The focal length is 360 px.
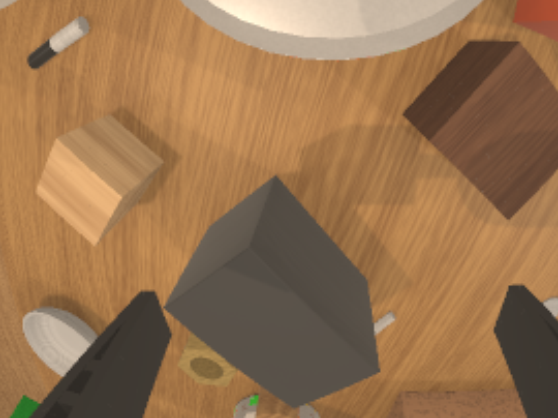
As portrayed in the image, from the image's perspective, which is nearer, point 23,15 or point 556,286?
point 23,15

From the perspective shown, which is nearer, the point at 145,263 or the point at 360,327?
the point at 360,327

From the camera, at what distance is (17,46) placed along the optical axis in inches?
6.70

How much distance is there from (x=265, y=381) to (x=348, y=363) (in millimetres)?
40

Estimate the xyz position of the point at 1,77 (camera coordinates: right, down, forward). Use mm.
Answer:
(-187, -84, 180)

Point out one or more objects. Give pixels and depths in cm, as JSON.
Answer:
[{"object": "battery", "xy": [58, 42], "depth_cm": 15.8}, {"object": "nut", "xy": [205, 367], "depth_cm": 24.7}, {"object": "block", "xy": [280, 299], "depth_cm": 13.1}]

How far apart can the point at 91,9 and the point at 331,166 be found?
6.19 inches

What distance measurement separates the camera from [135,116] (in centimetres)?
18.2

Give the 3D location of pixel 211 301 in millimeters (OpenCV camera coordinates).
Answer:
(-26, 35, 135)

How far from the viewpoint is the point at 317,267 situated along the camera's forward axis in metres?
0.159

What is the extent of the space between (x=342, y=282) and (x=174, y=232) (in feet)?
0.337

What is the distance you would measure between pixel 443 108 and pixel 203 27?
0.116m

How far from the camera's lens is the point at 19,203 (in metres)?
0.220

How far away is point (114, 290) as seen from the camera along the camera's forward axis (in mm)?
239

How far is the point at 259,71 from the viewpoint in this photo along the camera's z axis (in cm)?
16.4

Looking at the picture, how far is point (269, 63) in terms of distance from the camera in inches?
6.38

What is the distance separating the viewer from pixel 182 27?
0.159 metres
